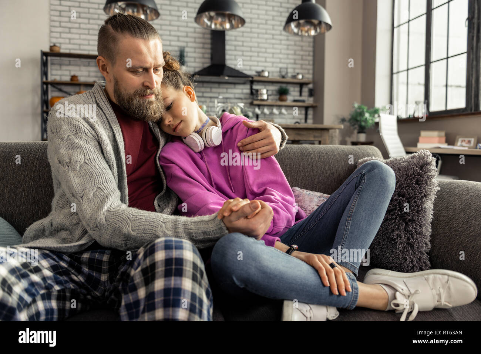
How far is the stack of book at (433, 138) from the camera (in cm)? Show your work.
Edge pixels: (417, 144), (447, 144)
Real size ≈ 33.5 cm
Size in pixels = 447 − 417 = 30 px
Focal length ≈ 360 px
Distance from the camera = focal length × real size ÷ size in pixels = 360 × 33.5 ÷ 30 = 402.0 cm
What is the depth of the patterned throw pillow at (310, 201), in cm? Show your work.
Edge pixels: (292, 187), (313, 211)
Real size ≈ 14.0 cm
Size in pixels = √((313 − 292)² + (211 − 187)²) = 32 px
Distance from the camera = focal length × real size ÷ size in pixels = 360 × 14.0 ÷ 32 = 157.5 cm
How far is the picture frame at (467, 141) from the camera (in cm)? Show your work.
Edge pixels: (455, 141), (477, 142)
Real size ≈ 23.1 cm
Size in pixels = √((477 − 455)² + (142 − 141)²) = 22 px
Distance from the camera = focal length × real size ÷ size in pixels = 360 × 23.1 ÷ 22 = 378.0 cm
